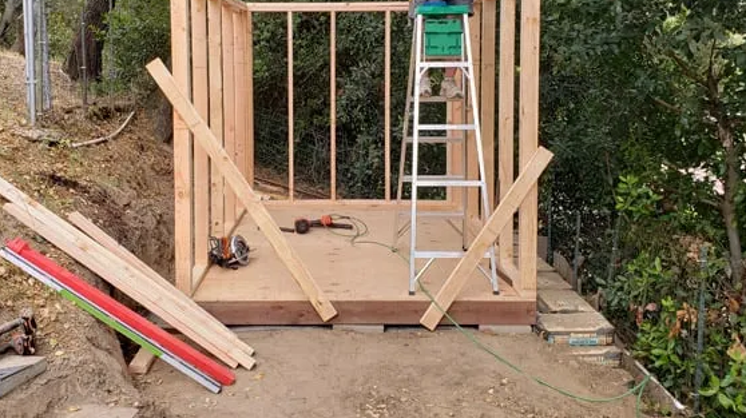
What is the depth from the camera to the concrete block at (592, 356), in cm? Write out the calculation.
Edges: (570, 353), (622, 353)
Physical span across the line of sight: about 28.3 cm
Span in pixels = 622 - 570 = 52 px
Focal length: about 690 px
Distance from the camera = focal length * physical span / span in pixels = 690 * 28.3 / 52 = 375.5 cm
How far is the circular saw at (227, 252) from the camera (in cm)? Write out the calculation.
Edges: (208, 251), (251, 251)
Physical span across the line of sight: about 28.6 cm
Span in pixels = 251 - 208 = 43 px
Distance from the camera = focal length * physical span / span in pixels = 690 * 28.6 / 43 = 458.9 cm
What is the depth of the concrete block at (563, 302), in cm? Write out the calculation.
Edges: (537, 308), (594, 309)
Physical span across the line of sight: about 34.8 cm
Span in pixels = sqrt((594 - 537)^2 + (309 - 308)^2) = 57 px
Distance from the camera = focal length * physical span / span in pixels = 690 * 34.8 / 57 = 421.3 cm
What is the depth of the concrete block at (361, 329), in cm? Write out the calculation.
Edges: (332, 328), (384, 328)
Physical span across the line of sight: about 30.2 cm
Span in pixels = 384 - 332 = 52 px
Distance from the camera = focal length * physical span / span in pixels = 690 * 30.2 / 52 = 400.7 cm
